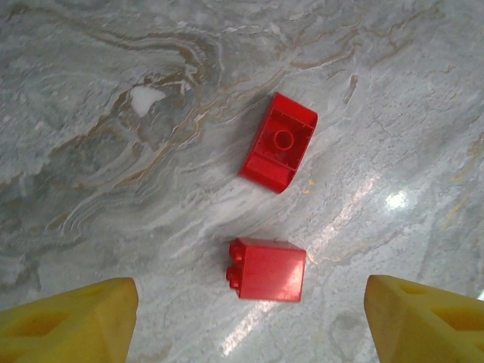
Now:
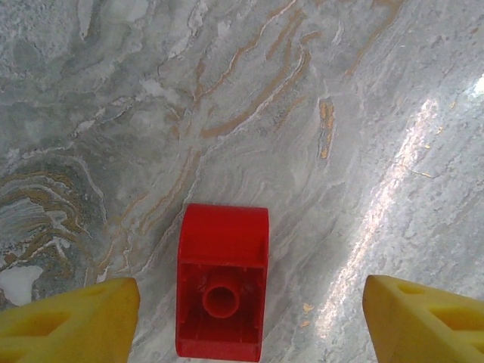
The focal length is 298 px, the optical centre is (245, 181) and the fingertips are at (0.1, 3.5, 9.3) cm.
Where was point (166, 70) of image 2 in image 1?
[285, 24]
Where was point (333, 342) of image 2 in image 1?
[317, 210]
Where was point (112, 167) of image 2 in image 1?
[236, 57]
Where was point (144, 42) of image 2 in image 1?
[279, 6]
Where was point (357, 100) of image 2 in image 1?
[369, 83]
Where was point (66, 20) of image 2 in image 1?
out of view
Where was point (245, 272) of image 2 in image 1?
[303, 127]
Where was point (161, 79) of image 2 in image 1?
[281, 27]
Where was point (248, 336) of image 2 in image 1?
[292, 163]
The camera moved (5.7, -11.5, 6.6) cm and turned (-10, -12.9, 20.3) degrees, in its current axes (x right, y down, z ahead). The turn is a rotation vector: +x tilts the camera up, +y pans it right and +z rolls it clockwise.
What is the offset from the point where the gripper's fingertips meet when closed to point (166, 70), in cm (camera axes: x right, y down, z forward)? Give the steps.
In image 1: (285, 24)
Lens distortion: small
With the camera's turn undone = (285, 24) rotated by (10, 12.9, -20.3) degrees = (286, -75)
Shift in y = -75 − 70 = -145 px
Pixels from centre = -75 − 181 = -256 px
Depth = (focal length × move down − pixels from centre × move ahead) ÷ shift = (298 × (-11.5) − (-256) × 6.6) ÷ (-145) = (-3427 − (-1689.6)) ÷ (-145) = -1737.4 ÷ (-145) = 12.0 cm
Right of the camera = (x − centre x) × depth ÷ focal length = (166 − 245) × 12.0 ÷ 298 = -3.2 cm
Down from the camera = (y − centre y) × depth ÷ focal length = (70 − 181) × 12.0 ÷ 298 = -4.5 cm
Offset = (right, down, depth) − fingertips = (-3.2, -4.5, 12.0) − (0.1, 3.5, 9.3) = (-3.3, -8.0, 2.7) cm
Would the fingertips close on that exact spot? no
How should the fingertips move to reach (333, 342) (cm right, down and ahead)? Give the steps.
In image 1: (317, 210)
Lens distortion: small
With the camera's turn undone = (317, 210) rotated by (10, 12.9, -20.3) degrees = (390, 117)
Shift in y = 117 − 342 = -225 px
Pixels from centre = 117 − 181 = -64 px
Depth = (focal length × move down − pixels from centre × move ahead) ÷ shift = (298 × (-11.5) − (-64) × 6.6) ÷ (-225) = (-3427 − (-422.4)) ÷ (-225) = -3004.6 ÷ (-225) = 13.4 cm
Right of the camera = (x − centre x) × depth ÷ focal length = (333 − 245) × 13.4 ÷ 298 = 4.0 cm
Down from the camera = (y − centre y) × depth ÷ focal length = (342 − 181) × 13.4 ÷ 298 = 7.2 cm
Offset = (right, down, depth) − fingertips = (4.0, 7.2, 13.4) − (0.1, 3.5, 9.3) = (3.9, 3.7, 4.1) cm
Would the fingertips close on that exact spot? no
